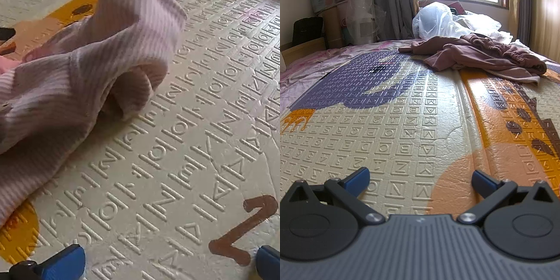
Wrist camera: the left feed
depth of the pink striped ribbed garment at pixel (3, 89) (cm):
19.1
pixel (242, 134) camera depth (cm):
17.7
pixel (222, 90) distance from viewpoint (cm):
20.5
further back: pixel (231, 153) or pixel (238, 59):
pixel (238, 59)
pixel (19, 182) camera distance (cm):
16.6
